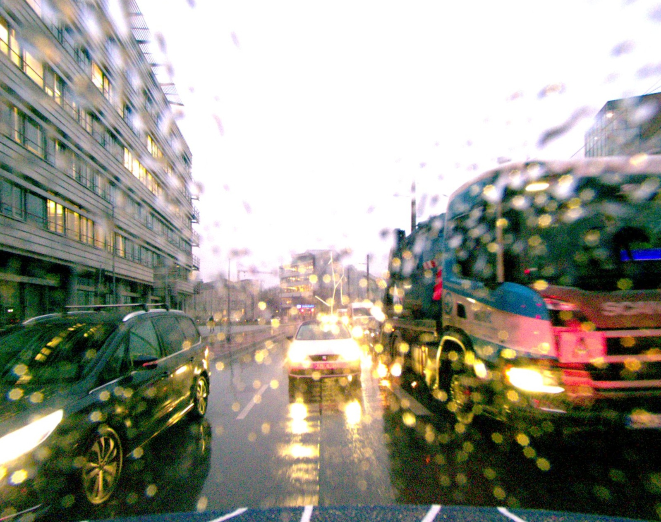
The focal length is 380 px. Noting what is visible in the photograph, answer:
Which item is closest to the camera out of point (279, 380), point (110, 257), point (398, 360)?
point (398, 360)

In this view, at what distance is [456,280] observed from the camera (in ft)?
16.2

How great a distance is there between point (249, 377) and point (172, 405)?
19.2 feet

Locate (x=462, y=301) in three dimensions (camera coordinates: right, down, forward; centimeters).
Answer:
(157, 50, 461)

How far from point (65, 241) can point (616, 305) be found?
22393 mm

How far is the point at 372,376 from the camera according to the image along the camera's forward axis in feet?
31.8

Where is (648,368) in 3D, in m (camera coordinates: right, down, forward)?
(2.82, 0.97, 3.41)

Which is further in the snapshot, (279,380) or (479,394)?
(279,380)

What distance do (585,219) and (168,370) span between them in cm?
593

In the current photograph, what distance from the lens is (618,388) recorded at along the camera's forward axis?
3.35m

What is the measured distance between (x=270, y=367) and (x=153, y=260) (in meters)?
24.7

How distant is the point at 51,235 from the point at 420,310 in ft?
61.3

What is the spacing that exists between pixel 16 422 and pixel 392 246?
23.4ft

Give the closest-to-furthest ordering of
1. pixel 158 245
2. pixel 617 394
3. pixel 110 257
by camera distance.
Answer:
pixel 617 394, pixel 110 257, pixel 158 245

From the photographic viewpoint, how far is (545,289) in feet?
11.7

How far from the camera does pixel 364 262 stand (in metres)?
52.8

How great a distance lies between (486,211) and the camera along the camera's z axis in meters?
4.23

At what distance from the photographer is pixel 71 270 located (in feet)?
66.1

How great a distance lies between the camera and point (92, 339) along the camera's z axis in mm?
3852

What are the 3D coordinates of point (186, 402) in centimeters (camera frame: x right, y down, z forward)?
(-200, 194, 487)

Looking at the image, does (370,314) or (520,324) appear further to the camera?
(370,314)

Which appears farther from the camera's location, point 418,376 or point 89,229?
point 89,229

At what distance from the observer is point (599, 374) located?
11.1 ft
